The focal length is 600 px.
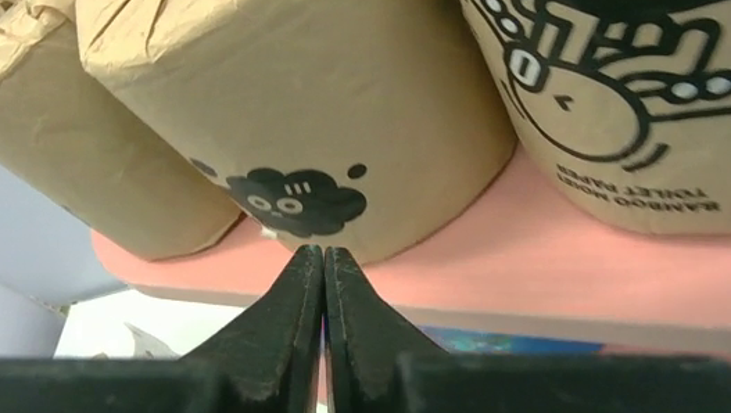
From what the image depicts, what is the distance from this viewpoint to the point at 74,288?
0.896m

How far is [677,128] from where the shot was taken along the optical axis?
0.417 feet

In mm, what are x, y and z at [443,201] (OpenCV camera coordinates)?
(25, -2, 194)

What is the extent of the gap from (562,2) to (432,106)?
0.063 metres

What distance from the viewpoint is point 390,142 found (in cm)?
16.9

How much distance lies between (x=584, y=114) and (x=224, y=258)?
0.168m

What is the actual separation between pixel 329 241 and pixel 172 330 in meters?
0.653

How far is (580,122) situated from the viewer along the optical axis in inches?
5.37

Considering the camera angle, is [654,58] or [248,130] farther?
[248,130]

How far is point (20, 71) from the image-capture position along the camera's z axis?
0.186 meters

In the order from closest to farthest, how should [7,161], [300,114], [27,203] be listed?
[300,114] < [7,161] < [27,203]

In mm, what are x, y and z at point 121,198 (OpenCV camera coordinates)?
(-96, -3, 231)

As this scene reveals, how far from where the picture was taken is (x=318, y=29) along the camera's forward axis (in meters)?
0.139

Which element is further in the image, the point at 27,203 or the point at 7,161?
the point at 27,203

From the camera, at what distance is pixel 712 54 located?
111 millimetres

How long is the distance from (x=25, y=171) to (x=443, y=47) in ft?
0.530

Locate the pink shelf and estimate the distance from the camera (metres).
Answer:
[654,283], 0.163 metres

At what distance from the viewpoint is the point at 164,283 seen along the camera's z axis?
10.45 inches
